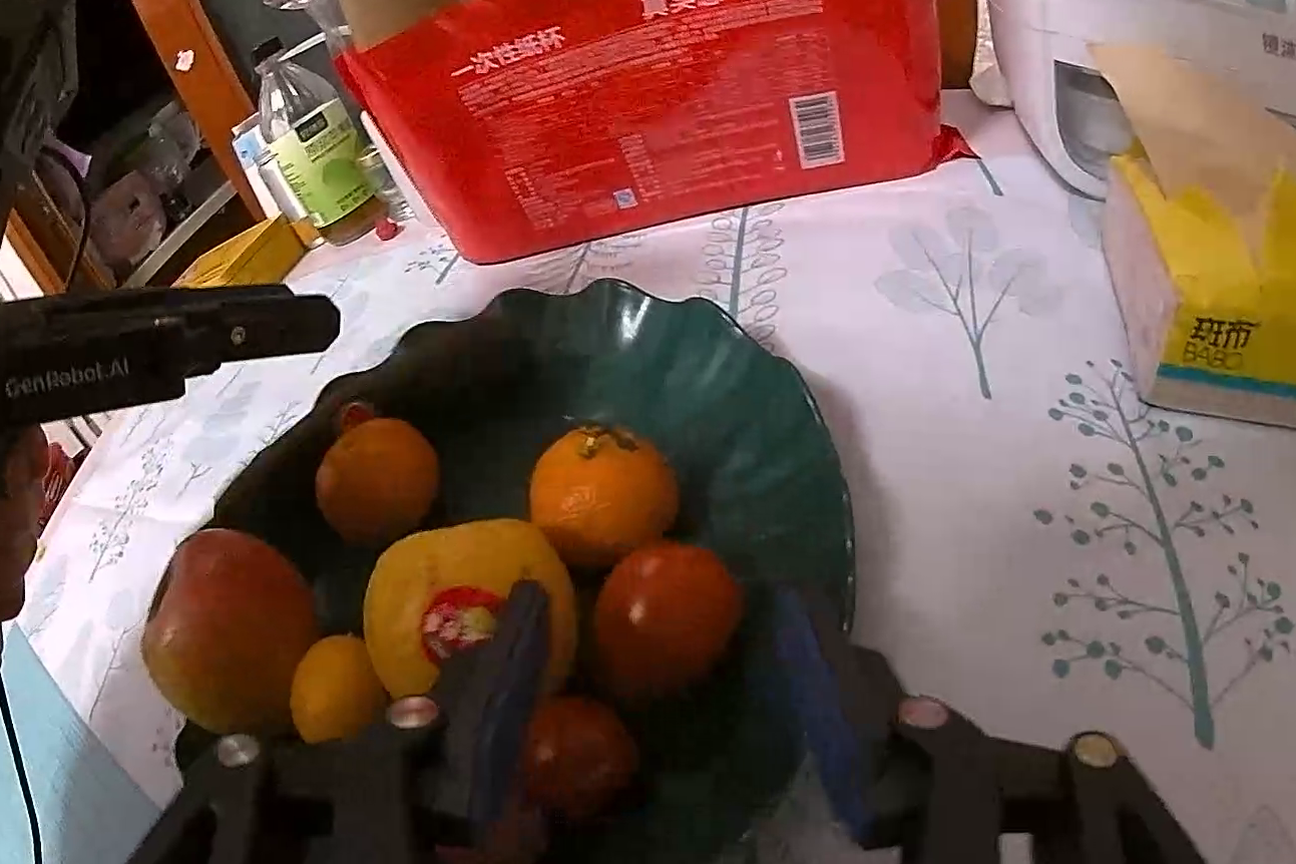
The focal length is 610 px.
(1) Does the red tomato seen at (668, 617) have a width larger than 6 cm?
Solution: no
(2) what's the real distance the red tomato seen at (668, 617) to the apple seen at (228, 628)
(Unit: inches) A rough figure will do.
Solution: 5 in
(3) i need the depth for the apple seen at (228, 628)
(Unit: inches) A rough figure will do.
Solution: 5 in
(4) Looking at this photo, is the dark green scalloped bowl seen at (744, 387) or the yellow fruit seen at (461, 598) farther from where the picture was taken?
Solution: the dark green scalloped bowl
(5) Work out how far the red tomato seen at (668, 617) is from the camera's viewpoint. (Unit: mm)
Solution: 134 mm
